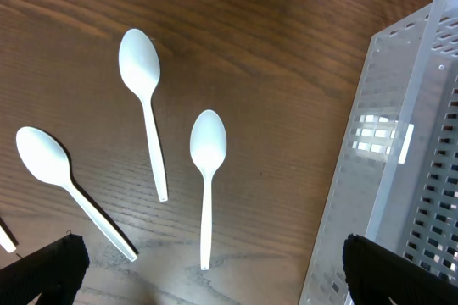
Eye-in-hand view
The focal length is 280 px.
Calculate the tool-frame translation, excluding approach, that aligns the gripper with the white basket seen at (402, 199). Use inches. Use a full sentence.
The sideways and vertical offset from the gripper's axis to the white basket seen at (402, 199) is 8.7 in to the right and 4.5 in down.
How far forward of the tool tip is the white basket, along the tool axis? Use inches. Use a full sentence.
The approach depth from the fingertips to the white basket is about 7.5 in.
